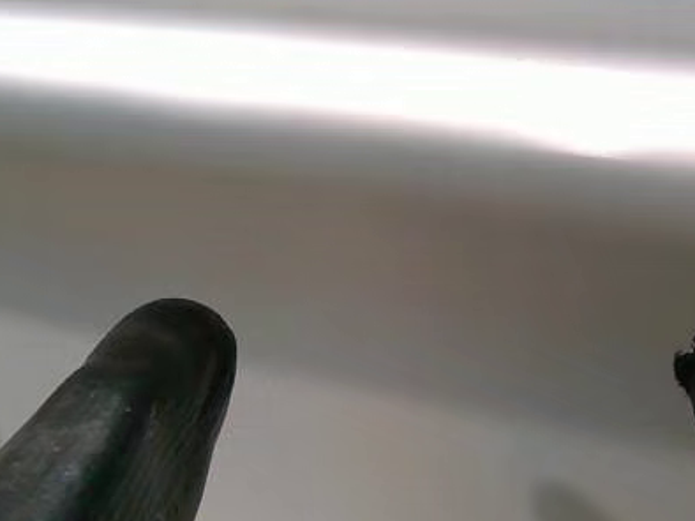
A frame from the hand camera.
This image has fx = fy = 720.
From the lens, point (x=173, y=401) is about 75mm away.
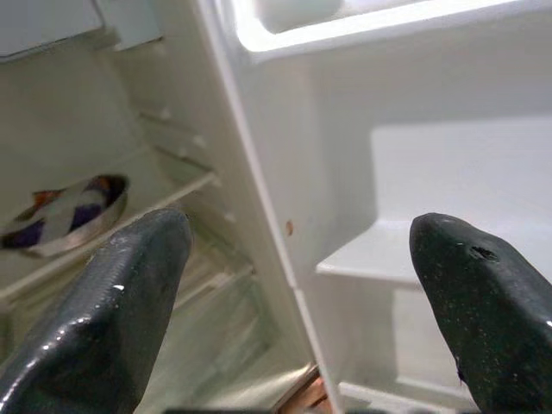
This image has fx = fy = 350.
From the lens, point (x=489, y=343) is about 67mm away.
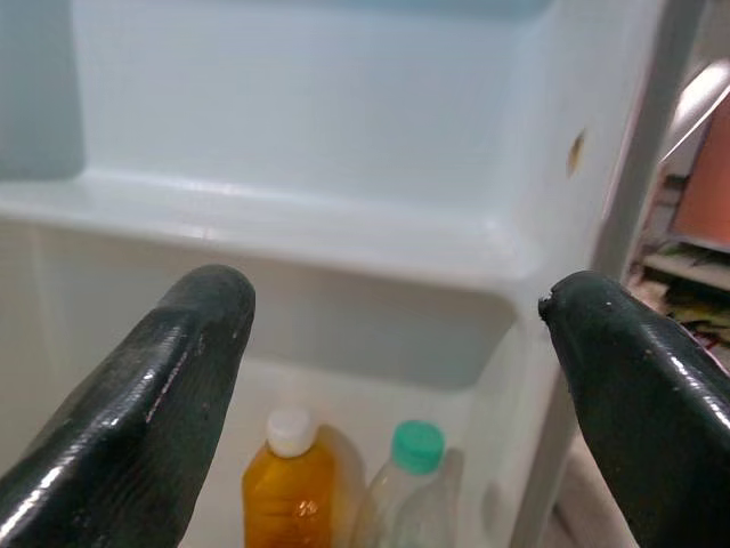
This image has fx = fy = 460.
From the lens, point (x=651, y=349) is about 70mm away.
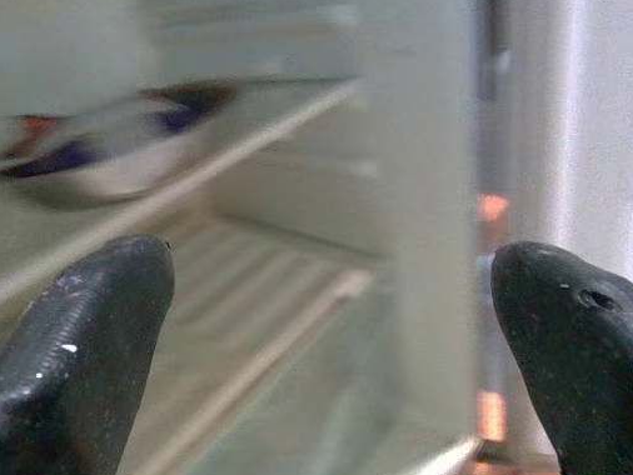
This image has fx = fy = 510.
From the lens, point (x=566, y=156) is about 388mm away.
